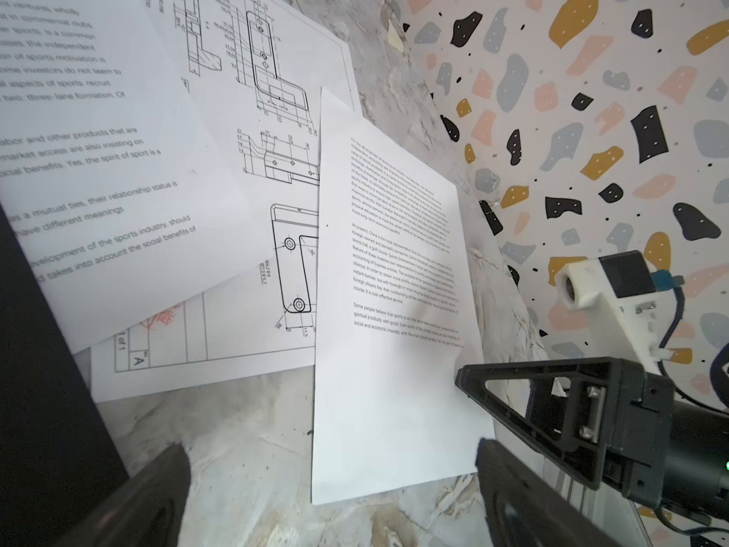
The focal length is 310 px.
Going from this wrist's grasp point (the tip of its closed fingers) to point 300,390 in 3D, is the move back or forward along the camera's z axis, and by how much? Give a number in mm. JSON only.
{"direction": "forward", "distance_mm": 86}

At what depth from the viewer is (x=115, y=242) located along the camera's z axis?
0.439ft

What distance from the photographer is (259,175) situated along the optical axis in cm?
20.2

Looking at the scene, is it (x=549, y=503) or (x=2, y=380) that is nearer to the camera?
(x=549, y=503)

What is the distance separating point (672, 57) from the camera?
1.221 ft

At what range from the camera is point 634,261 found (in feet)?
0.757

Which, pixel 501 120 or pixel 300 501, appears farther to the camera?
pixel 501 120

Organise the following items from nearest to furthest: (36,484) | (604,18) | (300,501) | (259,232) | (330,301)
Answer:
(36,484), (300,501), (259,232), (330,301), (604,18)

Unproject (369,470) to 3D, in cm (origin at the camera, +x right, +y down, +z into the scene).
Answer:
(0.2, 11.9, 19.3)

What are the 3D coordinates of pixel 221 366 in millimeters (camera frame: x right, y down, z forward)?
(-75, 46, 150)

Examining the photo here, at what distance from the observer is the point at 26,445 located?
0.094 meters

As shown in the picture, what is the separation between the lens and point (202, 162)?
0.176 meters

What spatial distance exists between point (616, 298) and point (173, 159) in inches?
11.64

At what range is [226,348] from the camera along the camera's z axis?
155 millimetres

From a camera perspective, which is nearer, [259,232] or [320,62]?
[259,232]

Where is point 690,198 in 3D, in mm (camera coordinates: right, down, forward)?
(371, -80, 394)

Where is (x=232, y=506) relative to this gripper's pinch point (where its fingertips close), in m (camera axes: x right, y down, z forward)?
(-0.053, 0.049, 0.044)

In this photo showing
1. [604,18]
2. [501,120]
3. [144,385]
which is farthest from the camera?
[501,120]

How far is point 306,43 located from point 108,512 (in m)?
0.330

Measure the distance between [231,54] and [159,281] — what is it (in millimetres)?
169

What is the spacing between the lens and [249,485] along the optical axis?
14.3cm

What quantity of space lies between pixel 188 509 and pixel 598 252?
52.9 centimetres

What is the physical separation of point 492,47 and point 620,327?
1.288ft

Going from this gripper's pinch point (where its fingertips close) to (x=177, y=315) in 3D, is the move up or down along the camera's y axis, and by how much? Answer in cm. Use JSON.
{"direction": "up", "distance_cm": 3.6}

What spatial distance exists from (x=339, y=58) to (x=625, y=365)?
325 millimetres

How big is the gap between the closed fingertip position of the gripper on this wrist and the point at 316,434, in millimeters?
93

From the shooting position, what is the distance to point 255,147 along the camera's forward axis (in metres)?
0.208
